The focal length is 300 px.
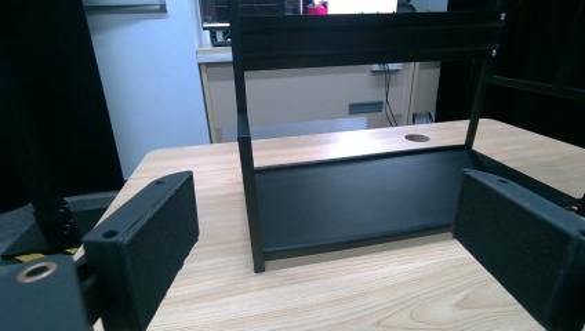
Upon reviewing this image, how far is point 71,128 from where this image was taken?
4.510 ft

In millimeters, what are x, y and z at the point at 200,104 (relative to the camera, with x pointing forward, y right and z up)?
(1594, -483, 325)

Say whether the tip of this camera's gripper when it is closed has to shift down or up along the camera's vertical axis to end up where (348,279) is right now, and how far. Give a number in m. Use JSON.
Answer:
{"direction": "down", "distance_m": 0.101}

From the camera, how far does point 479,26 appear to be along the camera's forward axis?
17.22 inches

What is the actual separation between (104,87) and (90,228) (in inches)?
27.02

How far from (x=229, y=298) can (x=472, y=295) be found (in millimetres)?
211

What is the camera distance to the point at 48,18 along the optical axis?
1192 mm

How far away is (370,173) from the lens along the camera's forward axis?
0.455m

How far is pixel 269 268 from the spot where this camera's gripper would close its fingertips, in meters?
0.210

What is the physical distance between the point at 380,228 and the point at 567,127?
140.3 cm

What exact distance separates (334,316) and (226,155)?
401 mm

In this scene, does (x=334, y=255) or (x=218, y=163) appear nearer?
(x=334, y=255)

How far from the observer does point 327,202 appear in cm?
38.3

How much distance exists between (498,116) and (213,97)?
4.908 ft

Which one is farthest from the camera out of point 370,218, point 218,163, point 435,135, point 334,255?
point 435,135

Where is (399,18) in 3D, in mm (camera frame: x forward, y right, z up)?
(407, 148, 200)

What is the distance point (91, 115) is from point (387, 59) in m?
1.421

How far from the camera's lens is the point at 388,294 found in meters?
0.262

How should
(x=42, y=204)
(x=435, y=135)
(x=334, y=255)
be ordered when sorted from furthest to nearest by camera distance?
(x=42, y=204) → (x=435, y=135) → (x=334, y=255)

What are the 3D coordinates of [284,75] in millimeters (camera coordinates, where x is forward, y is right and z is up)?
(1626, -35, 489)

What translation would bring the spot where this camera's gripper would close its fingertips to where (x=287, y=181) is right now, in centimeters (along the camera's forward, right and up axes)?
(32.8, -1.6, -1.7)

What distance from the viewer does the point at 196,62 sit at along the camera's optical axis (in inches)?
59.61

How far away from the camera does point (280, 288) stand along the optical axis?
27.2cm

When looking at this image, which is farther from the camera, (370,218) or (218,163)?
(218,163)

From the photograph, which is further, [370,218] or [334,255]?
[370,218]

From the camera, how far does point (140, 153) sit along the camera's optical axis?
64.65 inches

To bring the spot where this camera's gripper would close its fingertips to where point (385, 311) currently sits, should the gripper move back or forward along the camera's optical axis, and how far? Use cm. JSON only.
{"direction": "forward", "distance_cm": 13.4}
